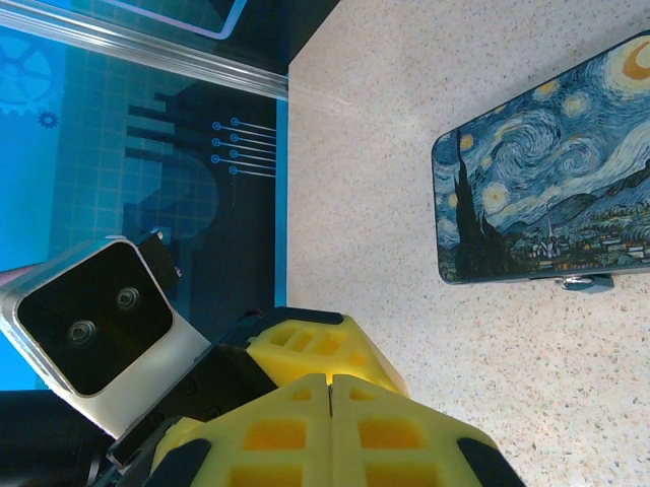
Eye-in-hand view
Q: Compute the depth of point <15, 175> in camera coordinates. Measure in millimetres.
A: It's 669 mm away.
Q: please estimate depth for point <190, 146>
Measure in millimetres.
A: 818 mm, roughly.
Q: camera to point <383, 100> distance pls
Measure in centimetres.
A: 54.8 cm, roughly.
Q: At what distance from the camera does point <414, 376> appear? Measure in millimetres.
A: 457 mm, roughly.
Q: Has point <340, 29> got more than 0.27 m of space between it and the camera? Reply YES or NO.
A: YES
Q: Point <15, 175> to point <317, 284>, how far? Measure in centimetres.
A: It's about 54.6 cm.
